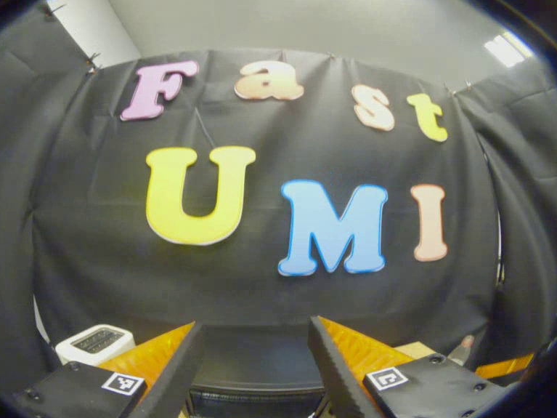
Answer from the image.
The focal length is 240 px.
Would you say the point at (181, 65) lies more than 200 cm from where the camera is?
Nope

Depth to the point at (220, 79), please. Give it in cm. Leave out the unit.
74.8

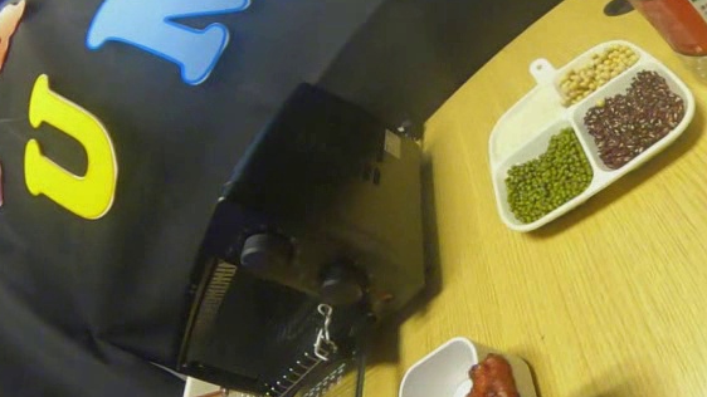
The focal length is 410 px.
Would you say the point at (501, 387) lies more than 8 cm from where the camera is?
Yep

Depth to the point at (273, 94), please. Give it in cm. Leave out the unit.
58.2

